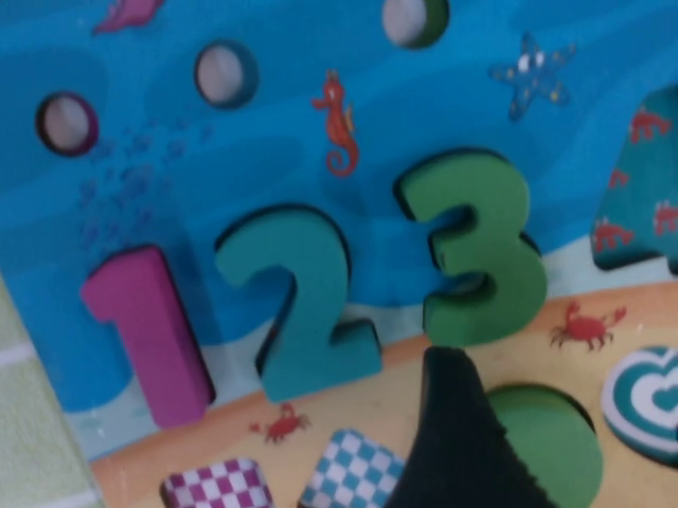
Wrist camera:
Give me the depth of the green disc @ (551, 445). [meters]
~0.148 meters

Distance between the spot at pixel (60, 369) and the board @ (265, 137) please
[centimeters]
~7.5 centimeters

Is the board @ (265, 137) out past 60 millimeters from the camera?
yes

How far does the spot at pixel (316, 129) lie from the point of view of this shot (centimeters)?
~13.9 centimeters

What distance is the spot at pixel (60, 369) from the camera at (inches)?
~6.1 inches

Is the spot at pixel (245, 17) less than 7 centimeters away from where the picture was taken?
no

